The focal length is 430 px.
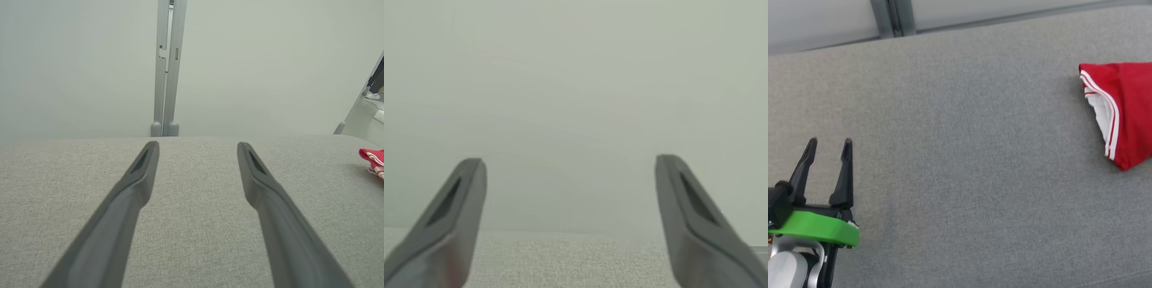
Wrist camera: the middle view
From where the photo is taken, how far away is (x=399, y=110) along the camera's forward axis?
676 mm

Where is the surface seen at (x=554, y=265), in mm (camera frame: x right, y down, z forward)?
(-21, 118, 415)

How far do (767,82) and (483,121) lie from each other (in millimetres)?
475

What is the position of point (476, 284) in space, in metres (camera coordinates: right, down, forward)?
(-0.088, 0.124, 0.374)

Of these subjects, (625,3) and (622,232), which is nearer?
(625,3)

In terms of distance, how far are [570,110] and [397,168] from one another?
1.049 feet

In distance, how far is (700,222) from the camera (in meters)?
0.09

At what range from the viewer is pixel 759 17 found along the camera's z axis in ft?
2.17

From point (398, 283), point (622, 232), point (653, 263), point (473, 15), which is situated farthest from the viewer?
point (622, 232)

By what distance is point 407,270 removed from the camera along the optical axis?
0.249 feet

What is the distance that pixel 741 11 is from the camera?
65.4 cm

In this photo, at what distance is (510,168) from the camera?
748 millimetres

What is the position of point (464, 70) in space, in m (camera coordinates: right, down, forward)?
(-0.174, -0.115, 0.654)

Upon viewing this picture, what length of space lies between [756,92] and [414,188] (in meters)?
0.61

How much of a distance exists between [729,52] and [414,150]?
544mm

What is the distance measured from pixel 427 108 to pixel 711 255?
66.1 centimetres

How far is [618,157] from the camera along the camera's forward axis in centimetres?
75.8

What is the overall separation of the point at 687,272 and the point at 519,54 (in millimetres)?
598

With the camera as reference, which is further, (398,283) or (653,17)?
(653,17)

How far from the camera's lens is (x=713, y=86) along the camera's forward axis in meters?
0.71

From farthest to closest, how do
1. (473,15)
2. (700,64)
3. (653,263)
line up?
1. (700,64)
2. (473,15)
3. (653,263)

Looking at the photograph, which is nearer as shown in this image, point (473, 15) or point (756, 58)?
point (473, 15)

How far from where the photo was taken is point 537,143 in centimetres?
73.0
